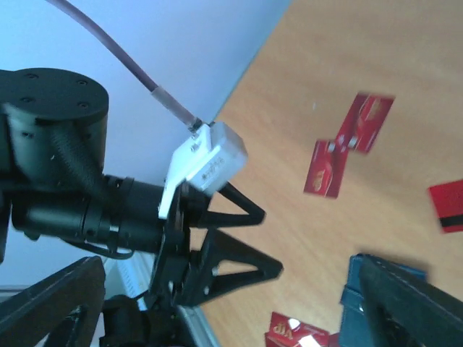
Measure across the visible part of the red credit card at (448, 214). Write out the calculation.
Physical size ≈ 5.4 cm
Edges: (445, 183), (451, 232)
Apparent size = sqrt((451 - 445)^2 + (232 - 183)^2) = 49 px
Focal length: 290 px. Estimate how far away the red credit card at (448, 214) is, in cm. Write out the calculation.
Distance from the camera = focal length * physical size / apparent size = 290 * 5.4 / 49 = 32.0 cm
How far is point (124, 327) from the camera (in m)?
0.424
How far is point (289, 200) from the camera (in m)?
0.446
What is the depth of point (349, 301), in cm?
33.1
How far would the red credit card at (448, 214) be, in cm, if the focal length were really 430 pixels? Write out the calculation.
Distance from the camera = focal length * physical size / apparent size = 430 * 5.4 / 49 = 47.4 cm
